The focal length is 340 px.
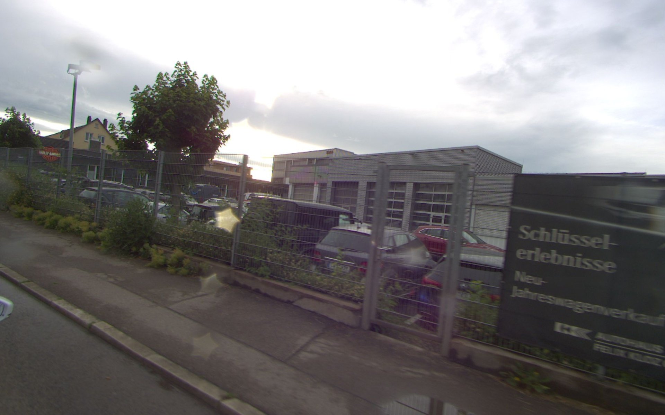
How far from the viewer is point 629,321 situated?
307cm

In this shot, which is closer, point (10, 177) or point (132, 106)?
point (132, 106)

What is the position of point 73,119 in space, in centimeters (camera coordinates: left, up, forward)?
(874, 315, 1149)

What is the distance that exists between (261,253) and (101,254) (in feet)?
11.9

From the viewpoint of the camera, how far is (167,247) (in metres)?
7.05

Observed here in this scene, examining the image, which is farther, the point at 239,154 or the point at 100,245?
the point at 100,245

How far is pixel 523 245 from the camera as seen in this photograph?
357 cm

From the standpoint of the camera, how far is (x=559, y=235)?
3.41m

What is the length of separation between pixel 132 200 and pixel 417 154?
834 inches

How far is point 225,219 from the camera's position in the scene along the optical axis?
6.59 metres

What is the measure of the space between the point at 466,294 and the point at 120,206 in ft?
27.0

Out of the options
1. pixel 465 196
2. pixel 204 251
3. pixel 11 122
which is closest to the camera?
pixel 465 196

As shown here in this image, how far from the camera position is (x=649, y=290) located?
9.89 ft

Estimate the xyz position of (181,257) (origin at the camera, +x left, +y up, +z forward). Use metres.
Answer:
(2.80, -0.73, 6.29)

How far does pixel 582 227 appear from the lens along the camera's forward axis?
10.9ft

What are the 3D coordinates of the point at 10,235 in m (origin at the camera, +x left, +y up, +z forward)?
(7.39, -0.42, 7.81)

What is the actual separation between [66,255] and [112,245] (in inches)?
29.8

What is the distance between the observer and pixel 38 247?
6.96 m

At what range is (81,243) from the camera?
767 cm

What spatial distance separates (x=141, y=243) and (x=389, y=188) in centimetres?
544

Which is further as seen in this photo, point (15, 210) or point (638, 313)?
point (15, 210)

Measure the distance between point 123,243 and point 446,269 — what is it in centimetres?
647

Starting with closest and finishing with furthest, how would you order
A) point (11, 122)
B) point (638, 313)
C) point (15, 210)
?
point (638, 313)
point (15, 210)
point (11, 122)
